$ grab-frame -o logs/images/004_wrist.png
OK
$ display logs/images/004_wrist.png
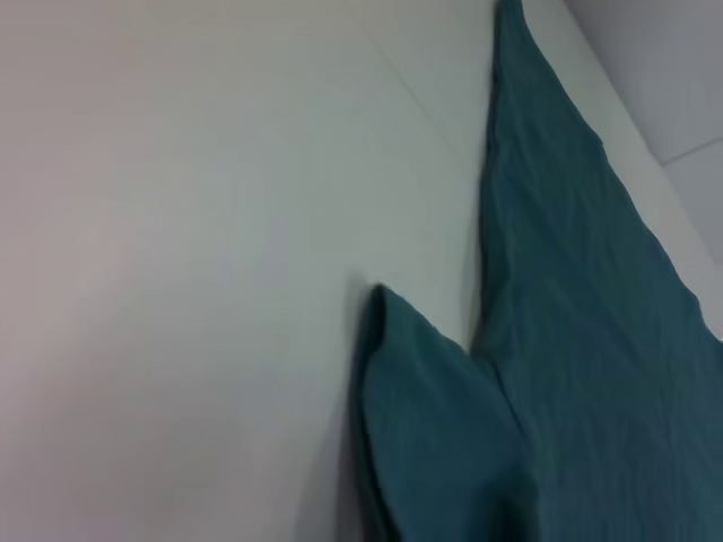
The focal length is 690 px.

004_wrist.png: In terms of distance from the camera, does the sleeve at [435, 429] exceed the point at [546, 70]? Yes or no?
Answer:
No.
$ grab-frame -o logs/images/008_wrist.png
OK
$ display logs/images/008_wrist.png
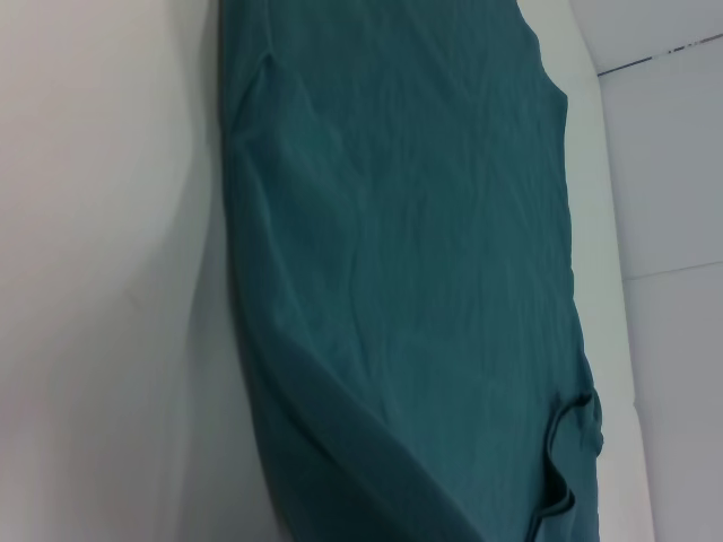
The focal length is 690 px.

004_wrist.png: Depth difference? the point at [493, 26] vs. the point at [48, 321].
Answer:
About 40.7 centimeters.
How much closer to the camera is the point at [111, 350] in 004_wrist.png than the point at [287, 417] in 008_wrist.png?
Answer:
7.6 centimeters.
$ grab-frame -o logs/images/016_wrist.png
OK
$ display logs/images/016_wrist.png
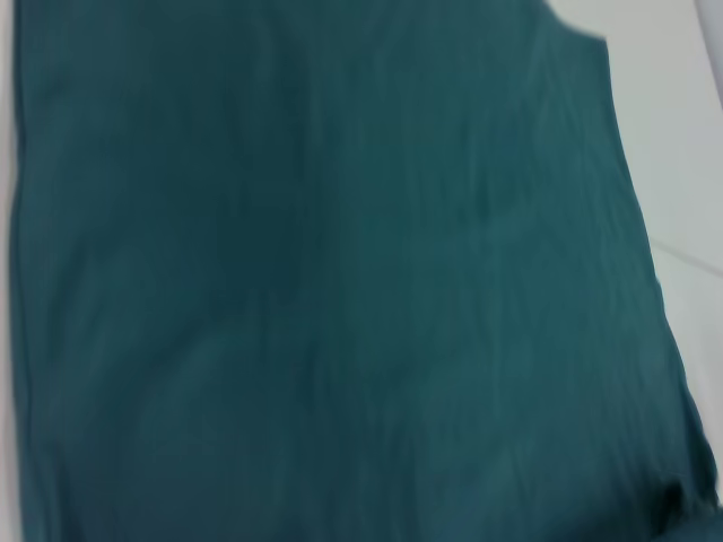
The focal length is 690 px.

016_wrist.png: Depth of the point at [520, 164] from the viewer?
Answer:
About 49.1 centimeters.
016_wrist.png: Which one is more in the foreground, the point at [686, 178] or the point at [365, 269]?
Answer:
The point at [365, 269].
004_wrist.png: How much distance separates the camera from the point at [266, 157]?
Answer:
About 24.0 centimeters.
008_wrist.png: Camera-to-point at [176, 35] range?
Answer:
About 23.8 centimeters.
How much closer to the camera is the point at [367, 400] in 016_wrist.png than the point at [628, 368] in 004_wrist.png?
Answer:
16.3 centimeters.
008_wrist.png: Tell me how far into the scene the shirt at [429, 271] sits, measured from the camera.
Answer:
About 38.4 centimeters.
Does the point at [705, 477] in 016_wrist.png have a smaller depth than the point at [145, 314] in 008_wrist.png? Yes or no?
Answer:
No.
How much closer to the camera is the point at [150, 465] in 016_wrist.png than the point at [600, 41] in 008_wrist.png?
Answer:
86.7 centimeters.
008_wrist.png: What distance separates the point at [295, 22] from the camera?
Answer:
About 30.6 centimeters.
